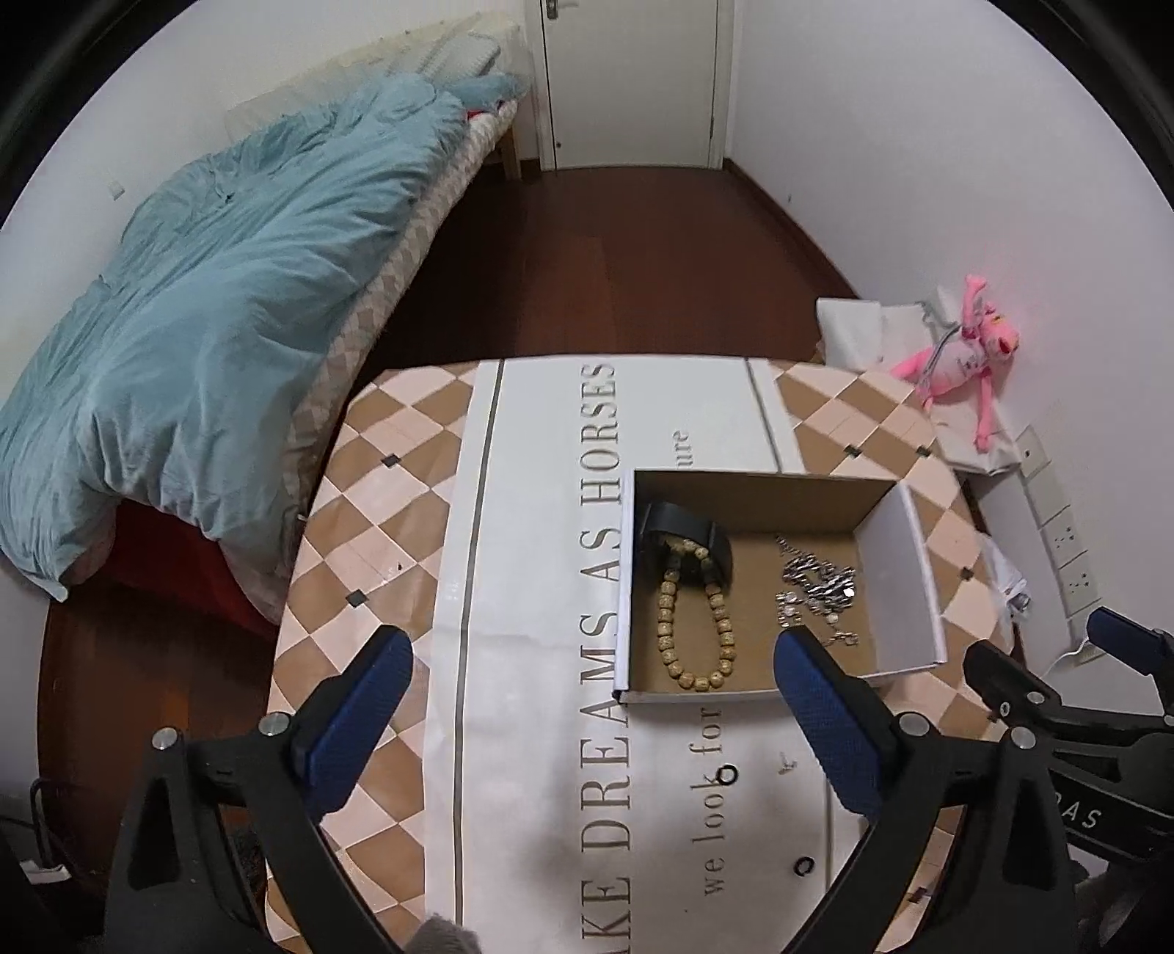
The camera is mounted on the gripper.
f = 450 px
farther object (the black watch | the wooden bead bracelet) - The wooden bead bracelet.
